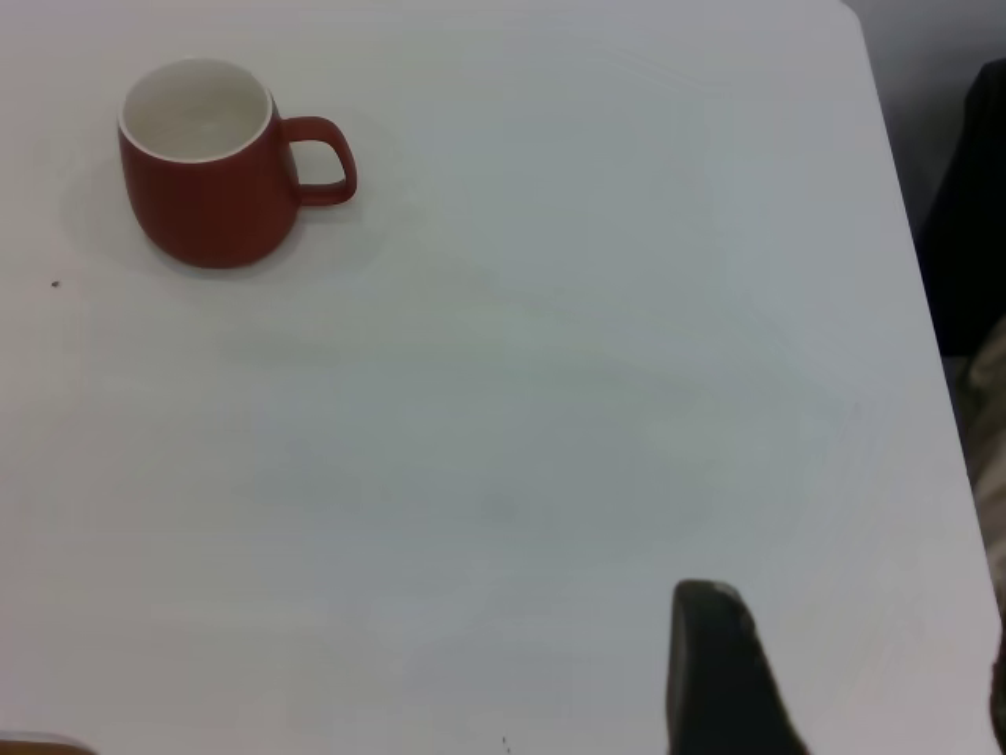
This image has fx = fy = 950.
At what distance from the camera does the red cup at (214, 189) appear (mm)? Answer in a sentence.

The red cup at (214, 189) is at a depth of 479 mm.

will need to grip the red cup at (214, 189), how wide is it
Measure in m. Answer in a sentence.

The real-world width of the red cup at (214, 189) is close to 0.094 m.

